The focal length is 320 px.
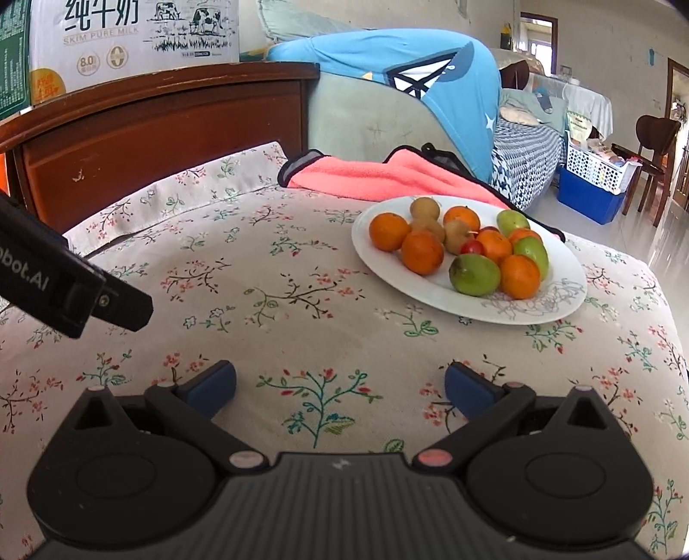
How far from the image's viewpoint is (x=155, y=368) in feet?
0.508

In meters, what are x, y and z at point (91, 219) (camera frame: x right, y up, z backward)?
(-0.270, 0.077, -0.267)

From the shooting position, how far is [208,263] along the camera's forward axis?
239 millimetres

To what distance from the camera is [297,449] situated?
12.2cm

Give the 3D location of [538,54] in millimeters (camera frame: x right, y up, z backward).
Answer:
(2159, 2561, -2256)

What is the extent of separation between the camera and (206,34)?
0.332m

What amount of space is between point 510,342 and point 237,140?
16.78 inches

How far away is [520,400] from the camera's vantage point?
0.074m

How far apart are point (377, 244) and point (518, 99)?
1.806 meters

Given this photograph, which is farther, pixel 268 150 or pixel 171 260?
pixel 268 150

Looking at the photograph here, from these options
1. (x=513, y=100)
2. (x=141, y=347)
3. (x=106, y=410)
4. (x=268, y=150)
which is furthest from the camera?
(x=513, y=100)

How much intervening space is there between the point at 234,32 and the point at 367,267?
1.546 ft

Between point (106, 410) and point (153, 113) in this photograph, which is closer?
point (106, 410)

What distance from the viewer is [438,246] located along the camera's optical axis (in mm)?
208

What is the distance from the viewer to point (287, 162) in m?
0.427

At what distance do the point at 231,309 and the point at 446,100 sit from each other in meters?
0.367

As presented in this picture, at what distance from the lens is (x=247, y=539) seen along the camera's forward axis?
3.6cm

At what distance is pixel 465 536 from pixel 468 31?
2553 millimetres

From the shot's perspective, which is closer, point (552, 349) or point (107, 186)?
point (552, 349)

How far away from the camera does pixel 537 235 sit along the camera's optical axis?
22.8cm

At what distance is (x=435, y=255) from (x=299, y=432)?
0.460 ft

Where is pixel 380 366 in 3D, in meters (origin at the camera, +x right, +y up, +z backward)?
(0.021, -0.039, -0.159)

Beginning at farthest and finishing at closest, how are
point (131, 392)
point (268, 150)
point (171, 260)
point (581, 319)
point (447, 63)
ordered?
point (268, 150), point (447, 63), point (171, 260), point (581, 319), point (131, 392)
